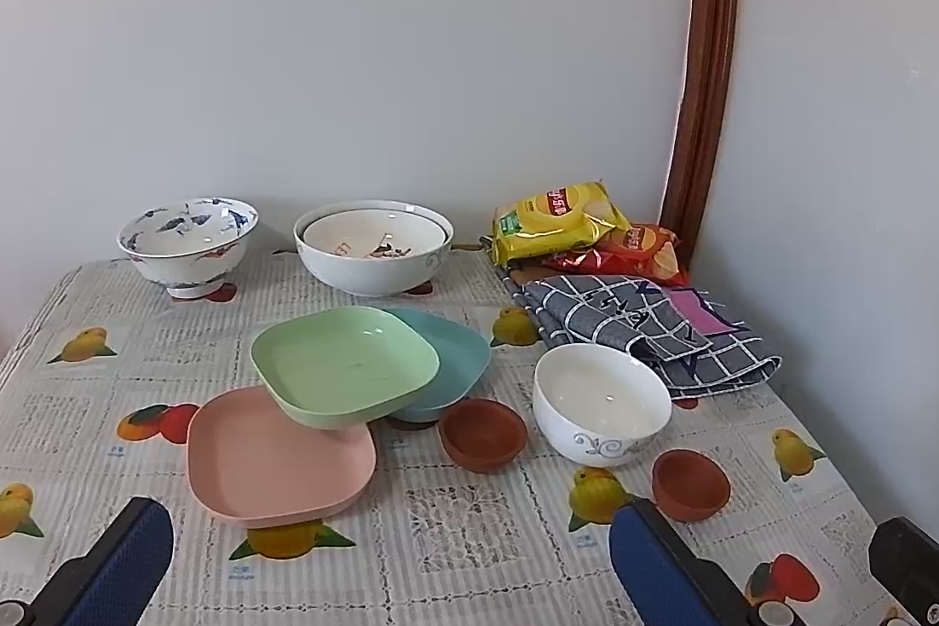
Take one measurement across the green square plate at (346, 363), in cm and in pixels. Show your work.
Actual size ≈ 14.5 cm
Edge pixels: (265, 389), (428, 342)
Size in pixels = √((428 − 265)² + (389 − 342)²) = 170 px
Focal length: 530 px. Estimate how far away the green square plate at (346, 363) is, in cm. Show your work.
Depth = focal length × actual size ÷ size in pixels = 530 × 14.5 ÷ 170 = 45.2 cm
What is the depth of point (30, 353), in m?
0.513
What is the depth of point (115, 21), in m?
0.528
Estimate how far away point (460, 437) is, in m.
0.423
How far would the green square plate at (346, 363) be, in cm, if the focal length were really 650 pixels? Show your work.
Depth = focal length × actual size ÷ size in pixels = 650 × 14.5 ÷ 170 = 55.4 cm
